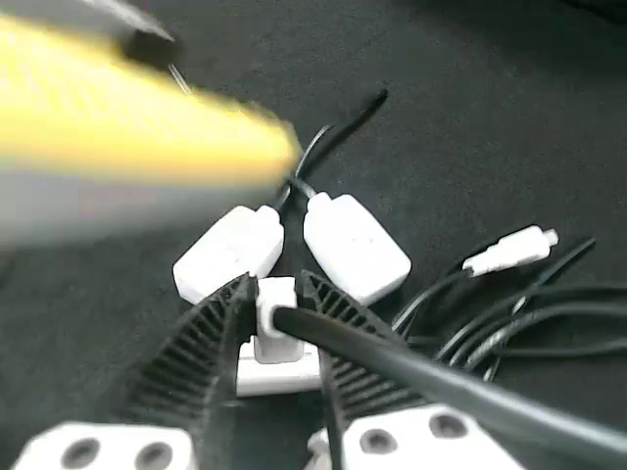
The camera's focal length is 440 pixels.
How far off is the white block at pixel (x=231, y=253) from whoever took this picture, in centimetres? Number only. 19.5
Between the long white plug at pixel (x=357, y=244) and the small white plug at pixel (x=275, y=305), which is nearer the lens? small white plug
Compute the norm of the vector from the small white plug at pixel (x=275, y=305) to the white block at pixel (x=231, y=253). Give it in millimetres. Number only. 80
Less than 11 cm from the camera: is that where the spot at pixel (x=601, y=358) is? no
